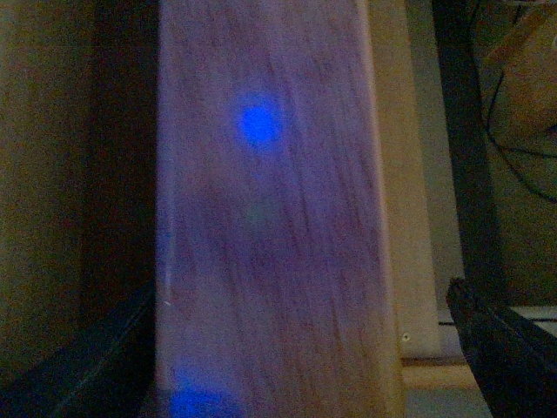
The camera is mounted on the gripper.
distance camera to pixel (355, 222) (mm): 74
viewer distance to pixel (265, 354) (mm): 71
pixel (269, 55) camera depth (mm): 77
